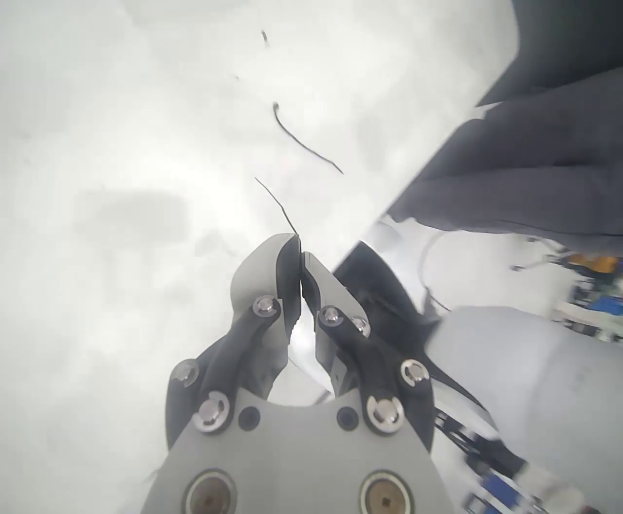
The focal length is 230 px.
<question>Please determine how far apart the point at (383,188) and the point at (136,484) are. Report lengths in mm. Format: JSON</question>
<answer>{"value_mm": 406}</answer>
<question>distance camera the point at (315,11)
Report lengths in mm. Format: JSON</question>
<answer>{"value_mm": 201}</answer>
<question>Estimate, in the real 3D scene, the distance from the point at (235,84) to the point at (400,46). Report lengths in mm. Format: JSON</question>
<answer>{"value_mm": 211}</answer>
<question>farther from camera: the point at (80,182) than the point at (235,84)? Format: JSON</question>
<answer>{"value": false}</answer>
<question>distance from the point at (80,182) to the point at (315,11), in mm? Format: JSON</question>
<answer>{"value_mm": 245}</answer>
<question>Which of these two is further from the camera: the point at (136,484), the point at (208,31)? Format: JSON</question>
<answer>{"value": "point at (136,484)"}</answer>
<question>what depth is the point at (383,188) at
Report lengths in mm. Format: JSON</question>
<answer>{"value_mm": 285}</answer>
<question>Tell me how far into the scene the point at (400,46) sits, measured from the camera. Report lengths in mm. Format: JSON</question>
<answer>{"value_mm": 256}</answer>
